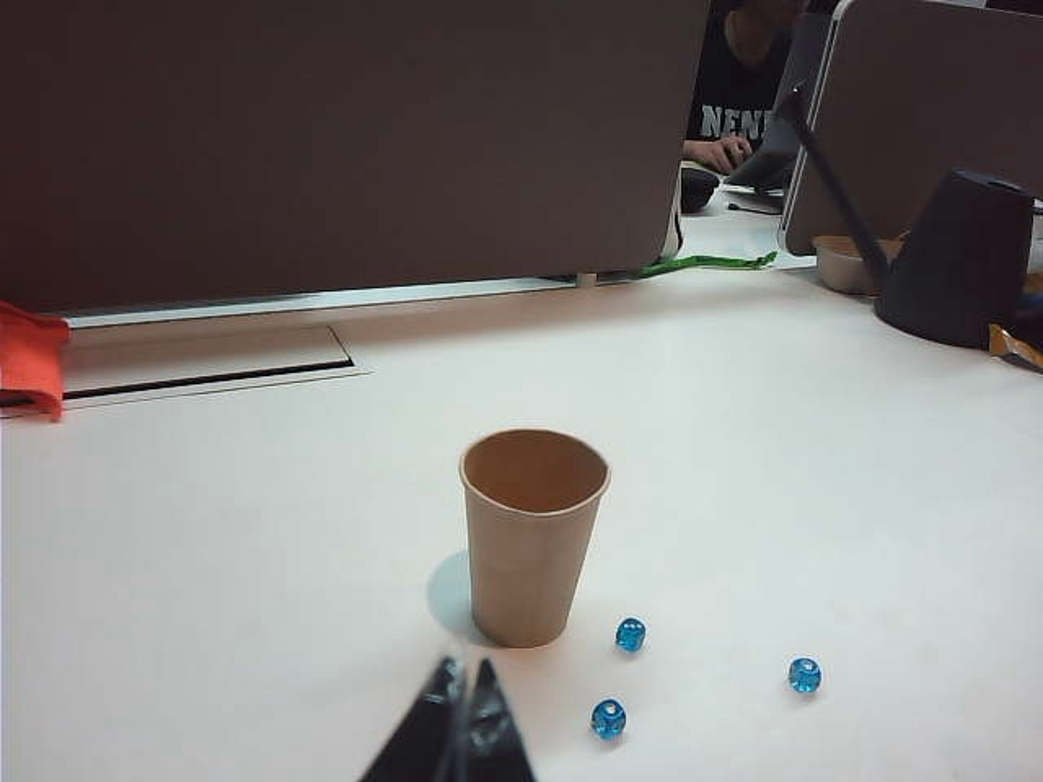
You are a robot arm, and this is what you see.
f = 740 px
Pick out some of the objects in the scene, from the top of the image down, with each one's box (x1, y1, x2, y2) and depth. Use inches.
1. dark desk divider panel: [0, 0, 707, 311], 24.3 in
2. laptop: [779, 0, 1043, 254], 37.7 in
3. laptop: [725, 13, 831, 192], 52.4 in
4. black computer mouse: [680, 168, 719, 215], 49.9 in
5. black cone-shaped object: [875, 169, 1033, 349], 32.1 in
6. green strap: [634, 251, 777, 279], 39.2 in
7. orange cloth: [0, 301, 68, 420], 22.8 in
8. brown paper cup: [460, 430, 610, 647], 15.9 in
9. blue glass marble: [616, 617, 645, 653], 15.1 in
10. blue glass marble: [789, 658, 821, 692], 14.6 in
11. blue glass marble: [590, 699, 626, 741], 13.1 in

